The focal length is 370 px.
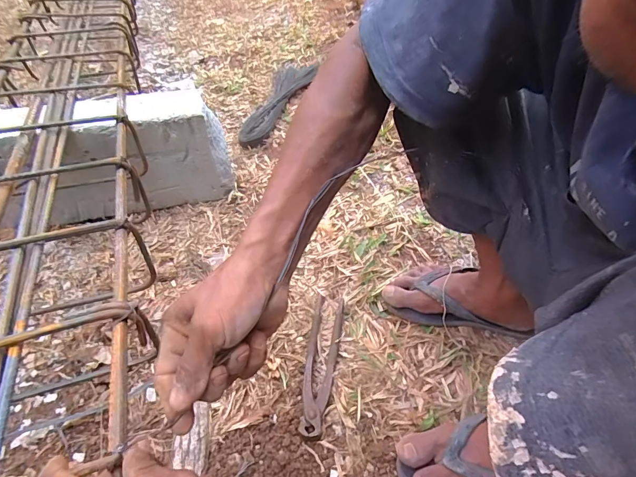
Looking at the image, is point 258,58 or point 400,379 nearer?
point 400,379

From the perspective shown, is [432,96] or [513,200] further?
[513,200]

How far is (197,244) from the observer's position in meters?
0.662

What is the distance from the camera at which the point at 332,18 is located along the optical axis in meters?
1.307

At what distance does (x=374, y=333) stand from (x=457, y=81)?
0.380m

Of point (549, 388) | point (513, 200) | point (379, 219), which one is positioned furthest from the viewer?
point (379, 219)

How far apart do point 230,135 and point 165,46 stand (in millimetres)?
569

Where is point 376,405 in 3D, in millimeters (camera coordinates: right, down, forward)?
(75, 220, 480)

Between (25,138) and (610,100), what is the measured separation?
0.667 metres

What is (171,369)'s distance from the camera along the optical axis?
254 mm

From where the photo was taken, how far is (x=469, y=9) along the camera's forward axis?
23.9cm

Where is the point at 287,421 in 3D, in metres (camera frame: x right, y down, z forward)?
(-0.039, 0.233, 0.458)

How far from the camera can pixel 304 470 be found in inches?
16.40

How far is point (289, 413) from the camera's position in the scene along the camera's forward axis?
467 mm

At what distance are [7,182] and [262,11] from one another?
130.9cm

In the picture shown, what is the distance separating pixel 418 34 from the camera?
26.8 cm

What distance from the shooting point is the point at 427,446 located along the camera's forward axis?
0.420 m

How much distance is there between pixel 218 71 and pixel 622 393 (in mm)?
1216

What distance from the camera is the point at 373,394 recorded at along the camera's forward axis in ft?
1.598

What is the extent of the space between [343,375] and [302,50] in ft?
3.453

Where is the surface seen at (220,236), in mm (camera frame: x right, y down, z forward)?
(-181, -3, 677)

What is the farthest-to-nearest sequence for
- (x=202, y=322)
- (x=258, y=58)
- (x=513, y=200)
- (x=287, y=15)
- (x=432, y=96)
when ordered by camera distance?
(x=287, y=15)
(x=258, y=58)
(x=513, y=200)
(x=432, y=96)
(x=202, y=322)

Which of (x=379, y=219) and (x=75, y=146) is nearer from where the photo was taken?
(x=75, y=146)
